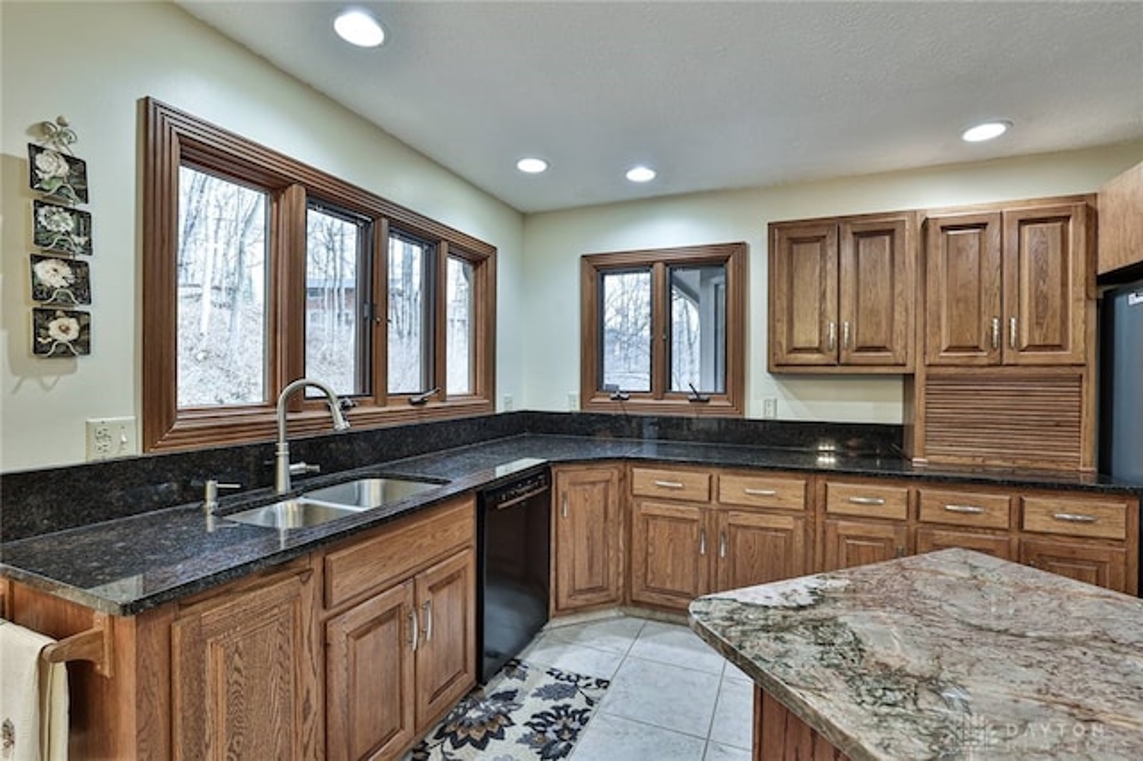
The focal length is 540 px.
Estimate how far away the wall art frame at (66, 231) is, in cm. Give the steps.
Edge pixels: (32, 227), (92, 227)
True span ≈ 16.0 cm
Span in pixels = 92 − 32 = 60 px
Distance from the camera = focal length × true span / span in pixels = 540 × 16.0 / 60 = 144.0 cm
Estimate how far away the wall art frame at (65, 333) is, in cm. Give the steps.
Edge pixels: (32, 332), (91, 332)
True span ≈ 15.9 cm
Span in pixels = 91 − 32 = 59 px
Distance from the camera = focal length × true span / span in pixels = 540 × 15.9 / 59 = 145.5 cm
